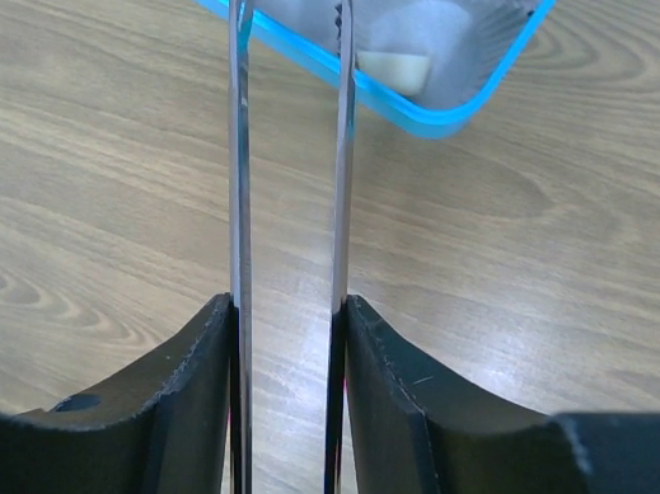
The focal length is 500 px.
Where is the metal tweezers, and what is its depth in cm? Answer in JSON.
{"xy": [239, 424], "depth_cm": 13.2}
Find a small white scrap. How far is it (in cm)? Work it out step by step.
Location: (401, 71)
Edges: (362, 71), (426, 77)
Size in the image = √((426 - 362)² + (77 - 71)²) = 64 px
True size ≈ 3.0 cm
Depth = focal length · true size / size in the image = 500 · 3.0 / 64 = 23.4 cm
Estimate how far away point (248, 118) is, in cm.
28.1
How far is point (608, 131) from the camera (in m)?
0.242
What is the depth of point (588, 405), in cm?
25.4
